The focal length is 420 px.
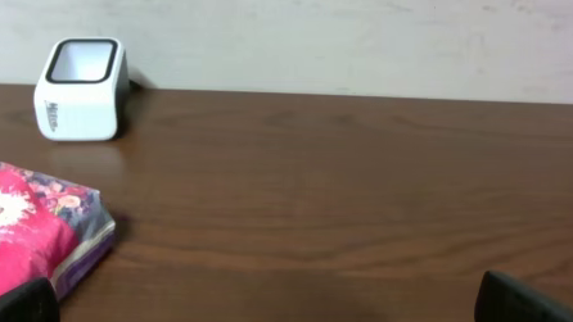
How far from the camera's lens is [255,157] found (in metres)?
0.458

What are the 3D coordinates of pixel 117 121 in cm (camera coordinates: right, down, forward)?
(-19.1, -4.5, 45.9)

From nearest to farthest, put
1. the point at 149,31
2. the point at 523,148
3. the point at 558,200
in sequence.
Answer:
the point at 558,200
the point at 523,148
the point at 149,31

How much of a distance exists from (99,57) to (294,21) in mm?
251

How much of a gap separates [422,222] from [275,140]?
192 millimetres

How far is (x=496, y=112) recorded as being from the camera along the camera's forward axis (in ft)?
1.953

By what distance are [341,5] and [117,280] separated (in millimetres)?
427

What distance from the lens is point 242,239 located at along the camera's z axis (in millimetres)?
345

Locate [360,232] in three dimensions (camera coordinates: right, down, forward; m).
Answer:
(0.063, 0.062, 0.362)

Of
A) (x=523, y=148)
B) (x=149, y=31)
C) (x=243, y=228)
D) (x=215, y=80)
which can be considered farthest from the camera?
(x=215, y=80)

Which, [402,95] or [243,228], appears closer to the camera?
[243,228]

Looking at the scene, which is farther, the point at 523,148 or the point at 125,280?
the point at 523,148

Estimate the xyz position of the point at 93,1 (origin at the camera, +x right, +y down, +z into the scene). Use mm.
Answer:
(-254, -210, 531)

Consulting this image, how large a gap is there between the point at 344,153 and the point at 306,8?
20.6 centimetres

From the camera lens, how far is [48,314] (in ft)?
0.281

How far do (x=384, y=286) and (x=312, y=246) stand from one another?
6.4 cm

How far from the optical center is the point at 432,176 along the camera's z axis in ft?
1.463

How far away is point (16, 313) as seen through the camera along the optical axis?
76 millimetres

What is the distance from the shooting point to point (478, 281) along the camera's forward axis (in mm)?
323

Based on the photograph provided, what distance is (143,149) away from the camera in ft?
1.504

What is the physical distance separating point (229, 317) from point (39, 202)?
6.01 inches

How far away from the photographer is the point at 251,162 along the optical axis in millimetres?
447

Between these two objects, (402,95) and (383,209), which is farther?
(402,95)
